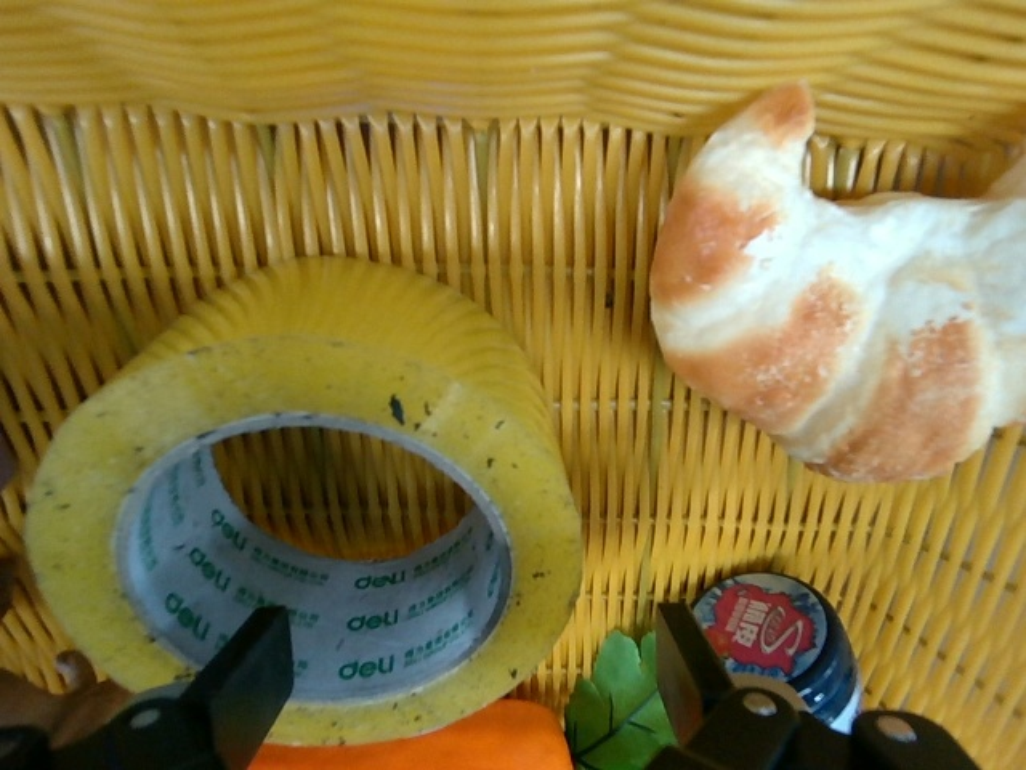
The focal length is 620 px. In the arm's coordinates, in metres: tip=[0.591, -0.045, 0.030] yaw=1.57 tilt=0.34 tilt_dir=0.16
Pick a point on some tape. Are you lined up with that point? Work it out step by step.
Tape: pixel (151, 565)
Where the gripper would land: (475, 613)
Gap right in the picture: about -0.071 m
Gap up in the picture: about 0.031 m
Picture right, in the arm's axes = (cos(yaw), sin(yaw)) = (cos(1.57), sin(1.57)) = (0.001, 1.000)
Picture up, in the arm's axes = (-sin(yaw), cos(yaw)) = (-1.000, 0.001)
Move = gap right * picture right + gap up * picture up = -0.071 * (0.001, 1.000) + 0.031 * (-1.000, 0.001) = (-0.031, -0.071) m
Goal = tip + move = (0.591, -0.045) + (-0.031, -0.071) = (0.560, -0.116) m
Distance to move = sqrt((-0.031)^2 + (-0.071)^2) = 0.077 m
Lined up (within 0.02 m)? 0.077 >= 0.02, so no
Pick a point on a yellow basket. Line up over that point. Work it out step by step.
Yellow basket: pixel (486, 145)
Where the gripper would land: (475, 613)
Gap right in the picture: about 0.006 m
Gap up in the picture: about 0.113 m
Picture right, in the arm's axes = (cos(yaw), sin(yaw)) = (cos(1.57), sin(1.57)) = (0.001, 1.000)
Picture up, in the arm's axes = (-sin(yaw), cos(yaw)) = (-1.000, 0.001)
Move = gap right * picture right + gap up * picture up = 0.006 * (0.001, 1.000) + 0.113 * (-1.000, 0.001) = (-0.113, 0.006) m
Goal = tip + move = (0.591, -0.045) + (-0.113, 0.006) = (0.478, -0.039) m
Distance to move = sqrt((-0.113)^2 + 0.006^2) = 0.113 m
Lined up already (within 0.02 m)? 0.113 >= 0.02, so no
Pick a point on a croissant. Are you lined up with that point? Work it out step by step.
Croissant: pixel (856, 329)
Where the gripper would land: (475, 613)
Gap right in the picture: about 0.075 m
Gap up in the picture: about 0.083 m
Picture right, in the arm's axes = (cos(yaw), sin(yaw)) = (cos(1.57), sin(1.57)) = (0.001, 1.000)
Picture up, in the arm's axes = (-sin(yaw), cos(yaw)) = (-1.000, 0.001)
Move = gap right * picture right + gap up * picture up = 0.075 * (0.001, 1.000) + 0.083 * (-1.000, 0.001) = (-0.083, 0.075) m
Goal = tip + move = (0.591, -0.045) + (-0.083, 0.075) = (0.508, 0.030) m
Distance to move = sqrt((-0.083)^2 + 0.075^2) = 0.112 m
Lined up (within 0.02 m)? 0.112 >= 0.02, so no
